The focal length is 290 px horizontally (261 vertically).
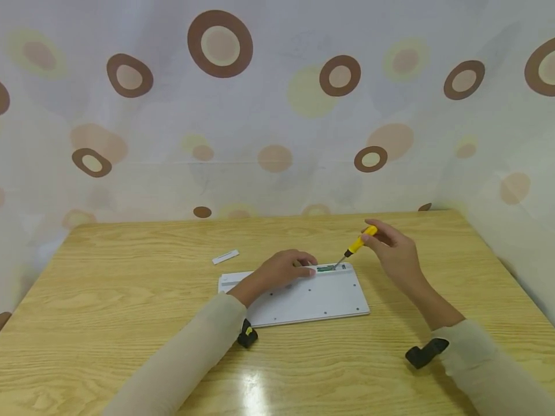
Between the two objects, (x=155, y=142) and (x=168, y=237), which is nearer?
(x=155, y=142)

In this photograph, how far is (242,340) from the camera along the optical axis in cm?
47.5

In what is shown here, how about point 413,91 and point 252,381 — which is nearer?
point 252,381

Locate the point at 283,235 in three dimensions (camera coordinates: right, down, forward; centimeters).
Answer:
(1.6, 7.5, 69.3)

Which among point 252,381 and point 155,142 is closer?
point 252,381

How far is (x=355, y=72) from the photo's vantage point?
49.9 centimetres

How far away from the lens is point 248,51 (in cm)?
46.9

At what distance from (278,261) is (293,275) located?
0.198 feet

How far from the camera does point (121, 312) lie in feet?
1.81

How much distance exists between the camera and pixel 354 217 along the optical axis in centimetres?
73.3

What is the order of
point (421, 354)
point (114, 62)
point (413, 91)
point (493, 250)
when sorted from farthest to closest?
point (493, 250), point (413, 91), point (114, 62), point (421, 354)

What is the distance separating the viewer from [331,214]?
0.73m

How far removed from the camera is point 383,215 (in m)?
0.75

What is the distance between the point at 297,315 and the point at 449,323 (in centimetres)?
24.6

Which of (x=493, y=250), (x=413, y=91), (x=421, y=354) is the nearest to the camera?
(x=421, y=354)

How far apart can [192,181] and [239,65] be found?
29.1cm

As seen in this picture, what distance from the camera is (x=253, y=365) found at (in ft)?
1.54

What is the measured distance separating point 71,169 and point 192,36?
0.39 metres

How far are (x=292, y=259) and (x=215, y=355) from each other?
0.22m

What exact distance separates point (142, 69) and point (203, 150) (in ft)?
0.60

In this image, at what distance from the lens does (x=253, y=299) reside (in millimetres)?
487

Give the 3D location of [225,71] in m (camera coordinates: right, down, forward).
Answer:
(-0.087, -0.254, 0.489)

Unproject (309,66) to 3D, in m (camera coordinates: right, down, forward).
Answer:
(0.056, -0.269, 0.490)
